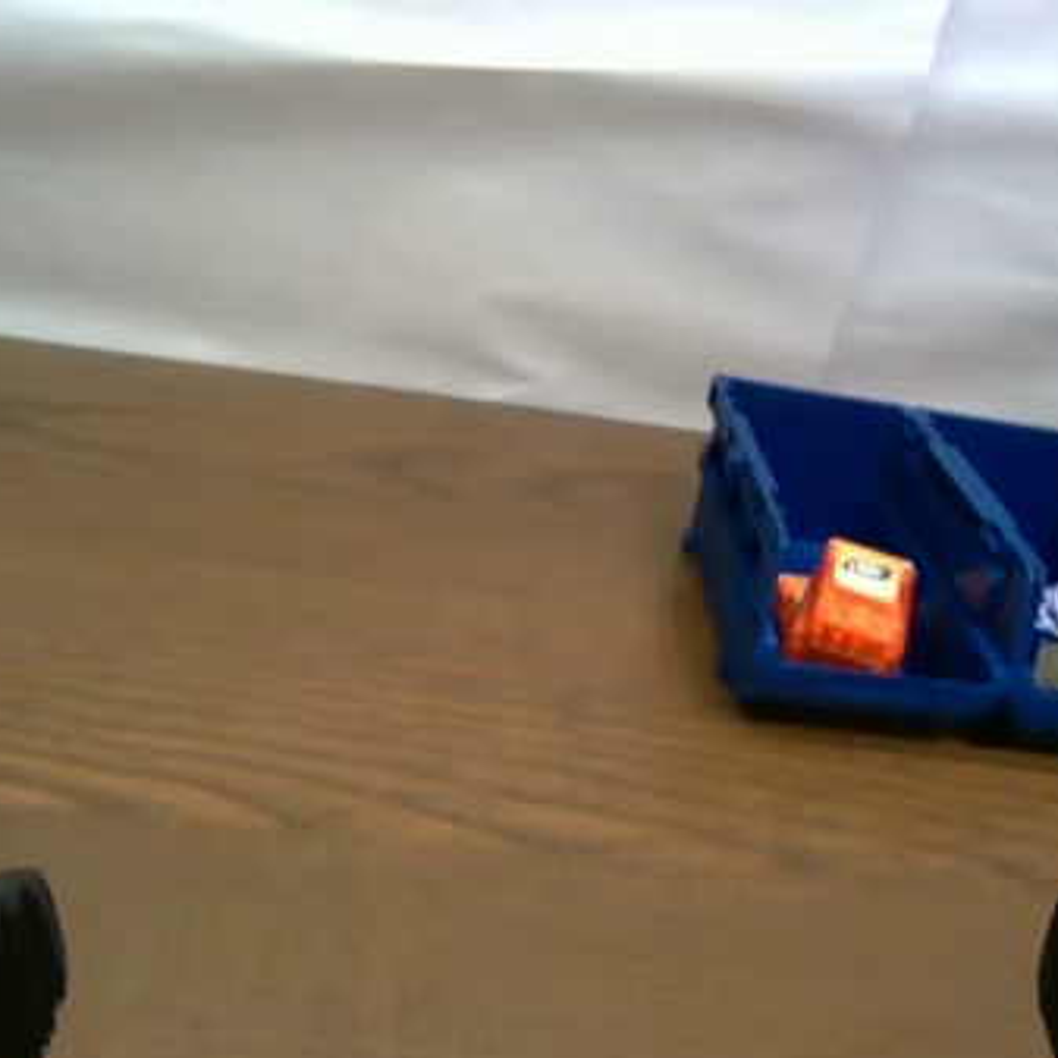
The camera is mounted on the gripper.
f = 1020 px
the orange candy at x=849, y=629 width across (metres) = 0.040
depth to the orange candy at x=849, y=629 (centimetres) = 38.5
